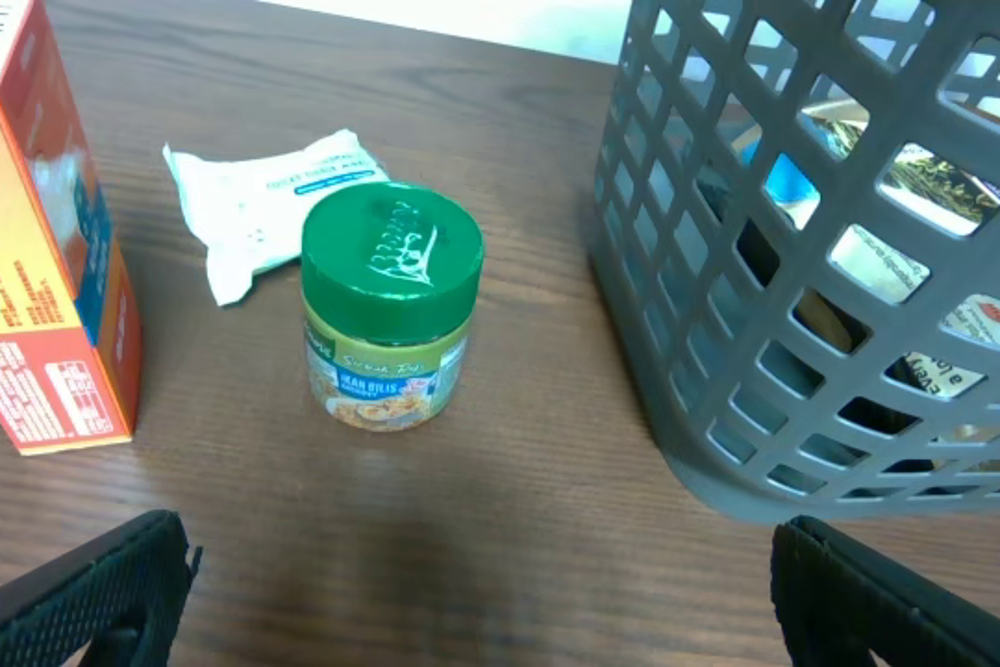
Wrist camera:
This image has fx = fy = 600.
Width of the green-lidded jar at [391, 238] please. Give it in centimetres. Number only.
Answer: 6.0
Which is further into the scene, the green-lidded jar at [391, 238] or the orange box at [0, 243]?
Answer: green-lidded jar
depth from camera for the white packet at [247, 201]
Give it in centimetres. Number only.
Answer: 28.8
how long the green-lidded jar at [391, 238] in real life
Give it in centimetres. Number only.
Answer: 9.9
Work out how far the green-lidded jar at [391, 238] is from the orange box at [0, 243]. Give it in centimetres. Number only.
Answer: 11.2
